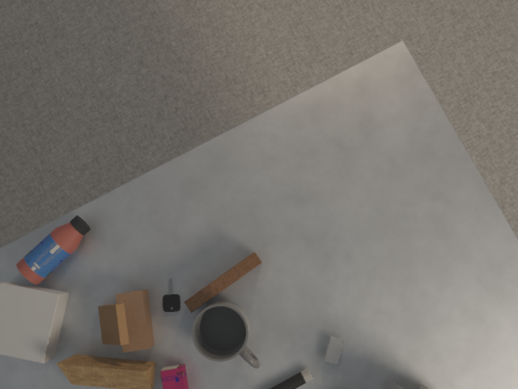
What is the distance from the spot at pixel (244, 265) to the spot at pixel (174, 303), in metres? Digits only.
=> 0.132
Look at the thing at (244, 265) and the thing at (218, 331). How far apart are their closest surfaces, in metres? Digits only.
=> 0.006
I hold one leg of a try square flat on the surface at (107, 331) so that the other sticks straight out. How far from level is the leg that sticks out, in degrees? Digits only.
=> 32
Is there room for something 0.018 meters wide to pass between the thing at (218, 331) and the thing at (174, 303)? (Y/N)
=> Y.
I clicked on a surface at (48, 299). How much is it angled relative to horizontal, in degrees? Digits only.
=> 0
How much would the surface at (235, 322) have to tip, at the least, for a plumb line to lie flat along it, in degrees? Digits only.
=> 90
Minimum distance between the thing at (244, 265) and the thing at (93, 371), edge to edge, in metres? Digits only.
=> 0.096
